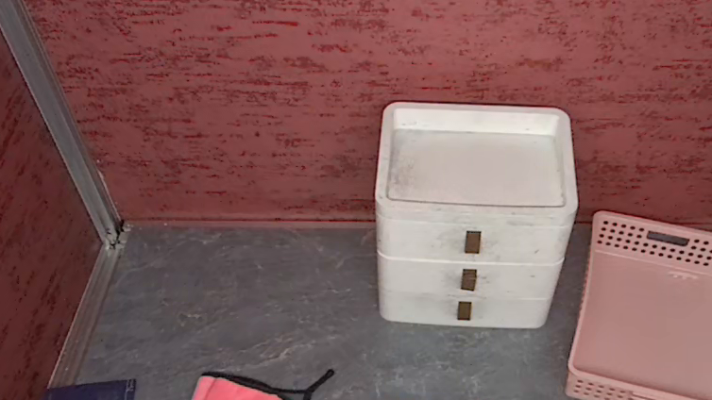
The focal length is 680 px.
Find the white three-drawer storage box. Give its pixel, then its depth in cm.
(476, 204), 91.5 cm
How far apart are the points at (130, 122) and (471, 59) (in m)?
0.554
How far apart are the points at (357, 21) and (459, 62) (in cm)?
16.2
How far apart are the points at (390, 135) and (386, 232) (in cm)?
14.8
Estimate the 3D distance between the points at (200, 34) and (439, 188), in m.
0.409
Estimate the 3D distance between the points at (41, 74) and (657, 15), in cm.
89.1
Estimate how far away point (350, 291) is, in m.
1.148
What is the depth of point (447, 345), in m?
1.077
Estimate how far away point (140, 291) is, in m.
1.155
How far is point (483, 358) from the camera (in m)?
1.063
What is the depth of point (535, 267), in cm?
98.3
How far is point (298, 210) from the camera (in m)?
1.247
